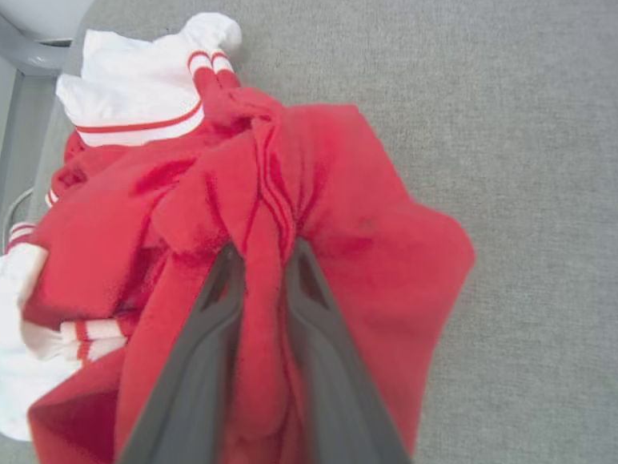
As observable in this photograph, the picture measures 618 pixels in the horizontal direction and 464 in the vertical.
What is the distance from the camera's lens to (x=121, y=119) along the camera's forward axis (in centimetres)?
21.4

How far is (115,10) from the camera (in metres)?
0.29

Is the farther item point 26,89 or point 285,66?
point 26,89

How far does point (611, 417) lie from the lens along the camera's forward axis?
0.613 feet

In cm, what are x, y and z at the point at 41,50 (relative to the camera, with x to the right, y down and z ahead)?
(-45.7, -31.0, 61.7)

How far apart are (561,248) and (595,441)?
90mm

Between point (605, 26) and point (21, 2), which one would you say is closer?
point (605, 26)

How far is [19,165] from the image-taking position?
1.912ft

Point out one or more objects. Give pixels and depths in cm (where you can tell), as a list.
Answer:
- white sleeve [133,95]: 21.6 cm
- garment [379,283]

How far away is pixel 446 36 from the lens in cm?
24.4

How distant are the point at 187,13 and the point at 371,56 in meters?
0.14

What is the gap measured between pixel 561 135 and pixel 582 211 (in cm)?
4.4

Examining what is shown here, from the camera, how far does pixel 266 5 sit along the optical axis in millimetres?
266

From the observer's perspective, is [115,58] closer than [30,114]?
Yes

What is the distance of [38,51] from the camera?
0.61m

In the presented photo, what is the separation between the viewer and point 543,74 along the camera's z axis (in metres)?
0.23

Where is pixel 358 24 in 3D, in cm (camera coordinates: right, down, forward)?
(3.2, -13.6, 25.3)

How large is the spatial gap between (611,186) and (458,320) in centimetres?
10.8
